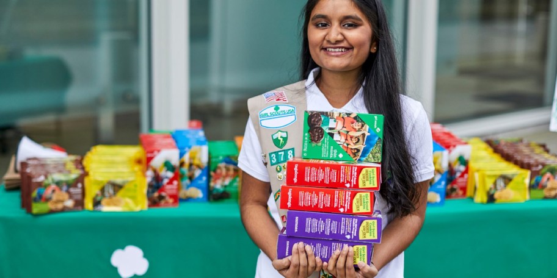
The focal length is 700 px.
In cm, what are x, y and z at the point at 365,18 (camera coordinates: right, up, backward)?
(22, 31, -178)

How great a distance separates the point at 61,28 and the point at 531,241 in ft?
9.78

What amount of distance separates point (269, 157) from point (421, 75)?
3.89 meters

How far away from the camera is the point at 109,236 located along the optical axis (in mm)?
2883

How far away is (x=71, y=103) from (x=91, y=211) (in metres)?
1.86

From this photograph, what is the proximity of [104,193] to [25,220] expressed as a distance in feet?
1.08

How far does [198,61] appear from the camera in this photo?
479 centimetres

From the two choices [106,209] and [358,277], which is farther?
[106,209]

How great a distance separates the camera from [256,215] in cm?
190

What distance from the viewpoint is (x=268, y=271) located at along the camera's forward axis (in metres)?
1.94

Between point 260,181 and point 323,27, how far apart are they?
0.45m

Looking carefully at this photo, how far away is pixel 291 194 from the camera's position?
170 centimetres

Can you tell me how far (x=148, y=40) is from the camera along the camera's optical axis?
4.54 metres

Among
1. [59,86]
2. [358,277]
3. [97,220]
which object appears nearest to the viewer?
[358,277]

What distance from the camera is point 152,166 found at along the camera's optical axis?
9.41 feet

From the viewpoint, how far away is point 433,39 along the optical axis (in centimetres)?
548

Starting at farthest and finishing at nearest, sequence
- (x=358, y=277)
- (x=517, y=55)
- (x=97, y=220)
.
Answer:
(x=517, y=55) → (x=97, y=220) → (x=358, y=277)

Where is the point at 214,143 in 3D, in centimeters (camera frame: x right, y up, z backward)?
(-30, -2, -325)

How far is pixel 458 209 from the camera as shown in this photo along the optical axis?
303cm

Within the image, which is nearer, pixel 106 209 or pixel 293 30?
pixel 106 209

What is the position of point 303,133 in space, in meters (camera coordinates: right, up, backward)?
(0.06, 0.01, -1.73)

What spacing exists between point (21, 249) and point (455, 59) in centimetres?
460

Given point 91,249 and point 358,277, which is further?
point 91,249
